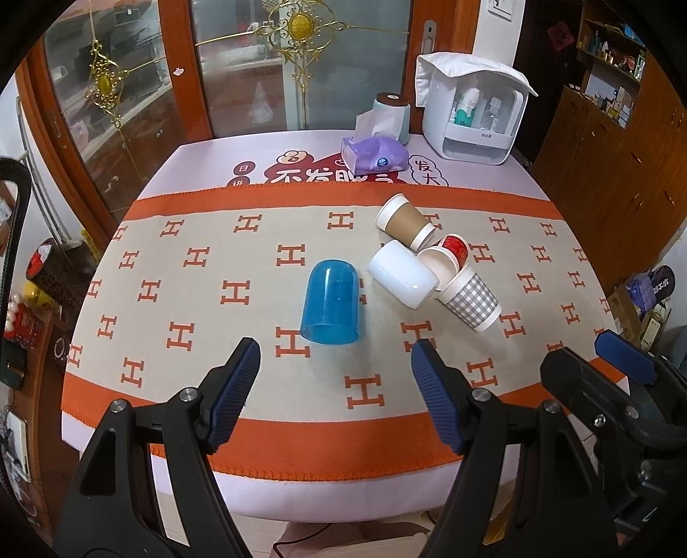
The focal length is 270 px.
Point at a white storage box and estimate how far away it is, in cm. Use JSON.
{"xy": [445, 76], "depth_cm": 48.2}
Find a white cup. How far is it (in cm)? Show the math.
Pixel: (394, 266)
Edge pixels: (377, 252), (429, 296)
Size in the image = √((429 - 377)² + (296 - 252)²) = 68 px
Real size ≈ 9.7 cm
Depth = focal length × real size / size in the image = 270 × 9.7 / 68 = 38.5 cm
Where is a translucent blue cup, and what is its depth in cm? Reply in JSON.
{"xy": [330, 308], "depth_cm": 32.5}
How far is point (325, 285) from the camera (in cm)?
34.4
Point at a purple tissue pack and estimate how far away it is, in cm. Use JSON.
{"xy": [380, 153], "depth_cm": 55.9}
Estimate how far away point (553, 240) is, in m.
0.49
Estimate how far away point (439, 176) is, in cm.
60.6
